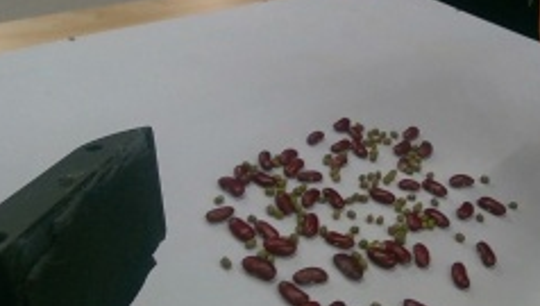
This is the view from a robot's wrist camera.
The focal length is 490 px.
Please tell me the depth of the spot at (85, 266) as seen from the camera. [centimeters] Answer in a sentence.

The depth of the spot at (85, 266) is 7.2 centimeters.

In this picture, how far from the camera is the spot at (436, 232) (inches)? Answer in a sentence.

The distance between the lens and the spot at (436, 232) is 10.2 inches.

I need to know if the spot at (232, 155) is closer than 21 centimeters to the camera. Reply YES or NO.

NO

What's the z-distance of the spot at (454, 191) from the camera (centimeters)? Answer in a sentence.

Along the camera's viewing axis, the spot at (454, 191) is 28.6 centimeters out.

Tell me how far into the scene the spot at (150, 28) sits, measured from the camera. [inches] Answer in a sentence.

The camera sees the spot at (150, 28) at a depth of 17.7 inches.

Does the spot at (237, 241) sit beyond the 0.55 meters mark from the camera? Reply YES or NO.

NO

